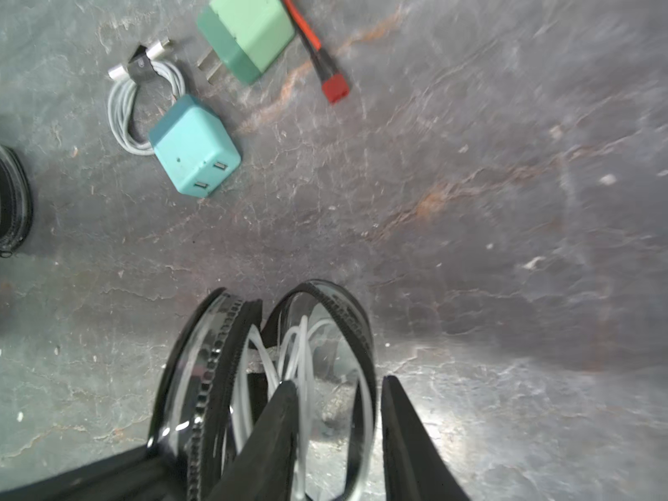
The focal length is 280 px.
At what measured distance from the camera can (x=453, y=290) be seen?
5.79 inches

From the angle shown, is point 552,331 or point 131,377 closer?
point 552,331

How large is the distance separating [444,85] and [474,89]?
1.6 cm

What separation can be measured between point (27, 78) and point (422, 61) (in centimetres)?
36.1

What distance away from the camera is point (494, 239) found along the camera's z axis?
14.1 cm

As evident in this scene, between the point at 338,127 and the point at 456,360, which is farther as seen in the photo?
the point at 338,127

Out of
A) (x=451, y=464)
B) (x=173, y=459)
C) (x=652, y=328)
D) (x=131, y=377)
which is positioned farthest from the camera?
(x=131, y=377)

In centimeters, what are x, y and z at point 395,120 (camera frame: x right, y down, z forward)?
(3.5, -6.9, 15.7)

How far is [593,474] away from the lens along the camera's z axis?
12.8cm

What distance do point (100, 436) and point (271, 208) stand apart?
0.713 ft

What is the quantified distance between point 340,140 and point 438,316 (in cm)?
10.9

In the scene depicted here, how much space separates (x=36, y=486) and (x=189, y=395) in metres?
0.040

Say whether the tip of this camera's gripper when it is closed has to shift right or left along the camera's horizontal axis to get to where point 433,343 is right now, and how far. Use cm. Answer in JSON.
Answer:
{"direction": "right", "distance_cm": 5.2}

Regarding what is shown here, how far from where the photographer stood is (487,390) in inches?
5.57

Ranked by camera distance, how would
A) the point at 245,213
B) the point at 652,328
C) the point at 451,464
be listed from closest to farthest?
the point at 652,328, the point at 451,464, the point at 245,213

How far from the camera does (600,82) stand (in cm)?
12.9

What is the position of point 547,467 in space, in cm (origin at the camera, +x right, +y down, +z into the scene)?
(10.0, 9.5, 13.3)

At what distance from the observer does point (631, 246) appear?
4.92 inches

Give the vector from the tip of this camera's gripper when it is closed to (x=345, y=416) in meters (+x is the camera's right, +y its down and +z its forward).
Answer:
(0.005, 0.040, 0.066)

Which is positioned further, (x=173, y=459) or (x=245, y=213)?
(x=245, y=213)

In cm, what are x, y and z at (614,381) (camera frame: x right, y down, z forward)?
(12.6, 5.5, 12.6)

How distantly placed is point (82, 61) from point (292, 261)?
0.257 m

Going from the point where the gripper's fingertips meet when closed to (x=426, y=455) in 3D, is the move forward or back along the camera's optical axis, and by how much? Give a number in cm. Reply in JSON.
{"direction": "back", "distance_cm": 3.8}

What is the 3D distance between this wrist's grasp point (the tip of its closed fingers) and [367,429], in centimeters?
5.3

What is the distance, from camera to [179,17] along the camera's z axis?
0.206 metres

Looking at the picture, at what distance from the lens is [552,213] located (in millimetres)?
134

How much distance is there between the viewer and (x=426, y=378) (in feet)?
0.493
